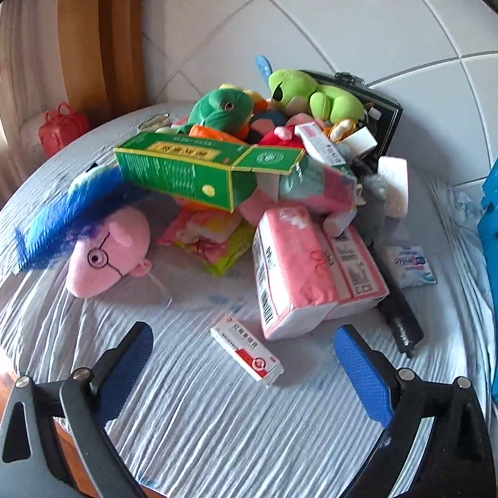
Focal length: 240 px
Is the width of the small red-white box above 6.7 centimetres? No
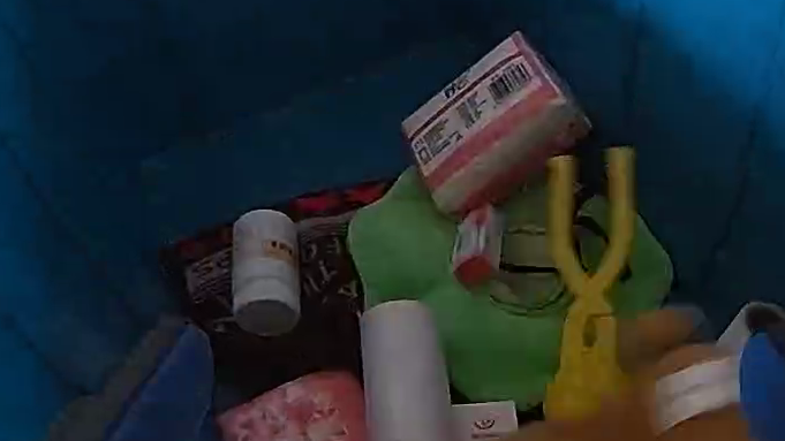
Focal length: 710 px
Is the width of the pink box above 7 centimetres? Yes
